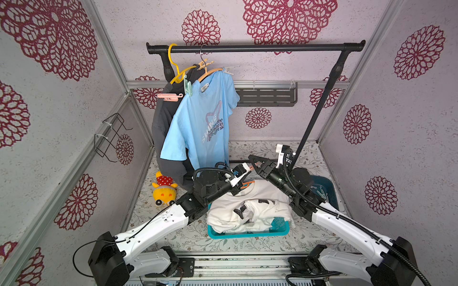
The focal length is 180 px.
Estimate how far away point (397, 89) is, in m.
0.71
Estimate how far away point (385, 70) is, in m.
0.76
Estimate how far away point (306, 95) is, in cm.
102.9
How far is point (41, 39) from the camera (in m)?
0.53
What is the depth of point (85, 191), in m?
0.70
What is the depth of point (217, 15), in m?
0.73
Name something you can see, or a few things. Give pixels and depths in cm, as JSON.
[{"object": "grey clothespin", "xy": [227, 70], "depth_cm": 68.8}, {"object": "mint green clothespin", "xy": [187, 84], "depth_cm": 49.8}, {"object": "beige clothespin", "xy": [201, 64], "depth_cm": 69.3}, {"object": "dark grey t-shirt", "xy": [163, 112], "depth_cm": 56.9}, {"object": "wooden hanger metal hook", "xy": [207, 73], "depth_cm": 58.7}, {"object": "yellow plastic hanger", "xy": [180, 76], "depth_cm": 62.0}]
